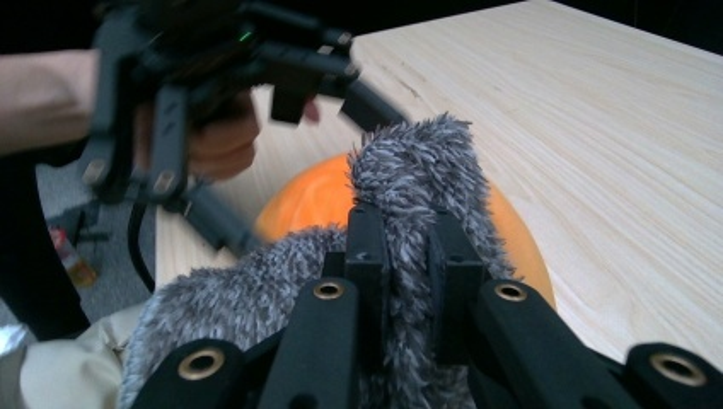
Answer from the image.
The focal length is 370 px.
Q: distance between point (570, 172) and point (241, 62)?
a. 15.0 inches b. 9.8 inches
b
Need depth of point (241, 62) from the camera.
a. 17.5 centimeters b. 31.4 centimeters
a
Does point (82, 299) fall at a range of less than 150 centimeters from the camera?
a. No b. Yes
b
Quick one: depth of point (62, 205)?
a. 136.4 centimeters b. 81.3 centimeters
a
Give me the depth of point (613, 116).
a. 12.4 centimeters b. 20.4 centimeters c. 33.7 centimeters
c
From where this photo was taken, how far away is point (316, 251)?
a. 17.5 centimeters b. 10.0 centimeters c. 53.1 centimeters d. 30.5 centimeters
b
